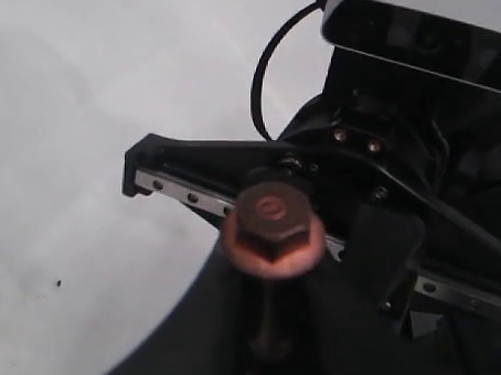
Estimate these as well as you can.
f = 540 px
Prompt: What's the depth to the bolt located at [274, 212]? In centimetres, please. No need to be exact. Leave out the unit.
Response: 9

